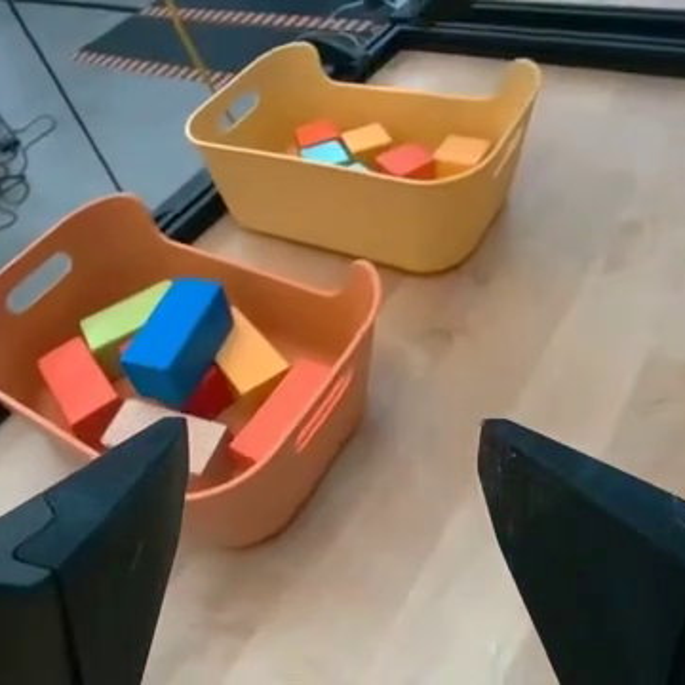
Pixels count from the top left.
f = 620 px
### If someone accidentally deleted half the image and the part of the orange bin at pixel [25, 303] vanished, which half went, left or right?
left

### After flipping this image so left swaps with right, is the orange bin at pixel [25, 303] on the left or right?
right

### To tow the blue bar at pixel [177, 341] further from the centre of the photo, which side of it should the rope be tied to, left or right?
left

